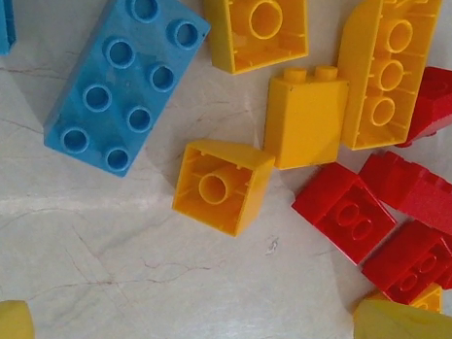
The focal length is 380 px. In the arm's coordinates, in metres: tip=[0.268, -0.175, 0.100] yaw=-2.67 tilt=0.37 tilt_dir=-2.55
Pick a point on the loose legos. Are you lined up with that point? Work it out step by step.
Loose legos: pixel (214, 186)
Going straight down, the gripper lands at: (121, 186)
Error right in the image ≈ 0.036 m
Error up in the image ≈ 0.000 m
Image right, in the arm's axes = (cos(yaw), sin(yaw)) = (cos(-2.67), sin(-2.67)) = (-0.891, -0.454)
Image up, in the arm's axes = (-sin(yaw), cos(yaw)) = (0.454, -0.891)
Move = error right · image right + error up · image up = 0.036 · (-0.891, -0.454) + 0.000 · (0.454, -0.891) = (-0.032, -0.016) m
Goal = tip + move = (0.268, -0.175) + (-0.032, -0.016) = (0.236, -0.191) m
Length of the move = √((-0.032)² + (-0.016)²) = 0.036 m
Lined up (within 0.02 m)? 0.036 ≥ 0.02, so no
